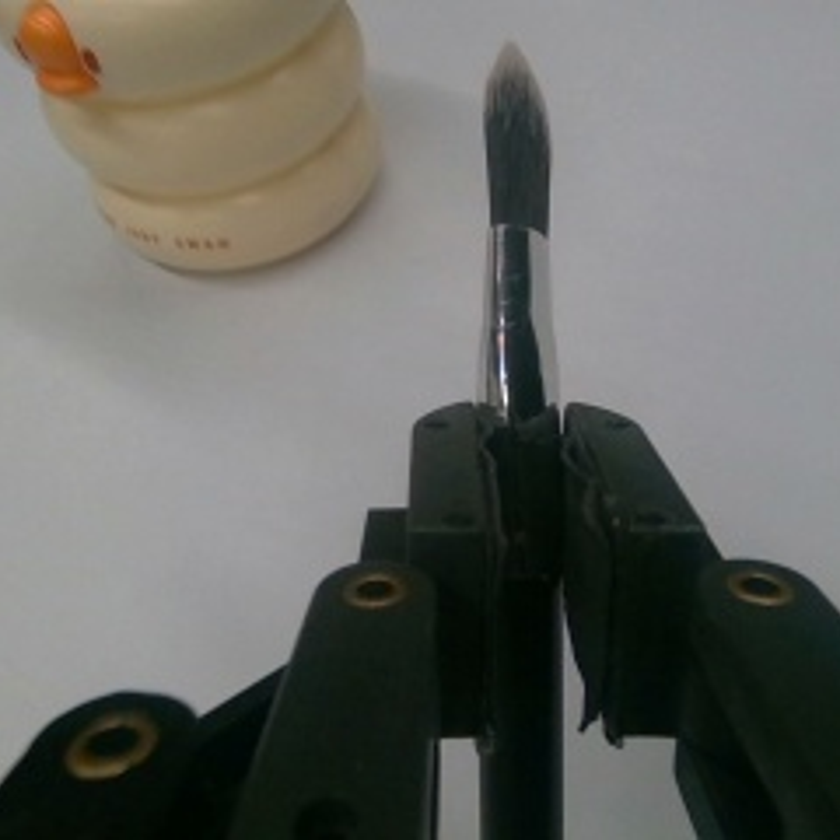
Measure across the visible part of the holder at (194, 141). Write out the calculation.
Actual span: about 10.1 cm
Opposite edges: (54, 136), (376, 136)
Apparent span = 376 - 54 = 322 px
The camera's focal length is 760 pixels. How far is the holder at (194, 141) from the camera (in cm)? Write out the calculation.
Depth = focal length * actual span / apparent span = 760 * 10.1 / 322 = 23.8 cm
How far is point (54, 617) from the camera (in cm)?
19.8
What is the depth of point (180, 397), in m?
0.237
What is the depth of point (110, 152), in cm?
22.1
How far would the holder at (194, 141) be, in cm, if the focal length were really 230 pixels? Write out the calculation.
Depth = focal length * actual span / apparent span = 230 * 10.1 / 322 = 7.2 cm
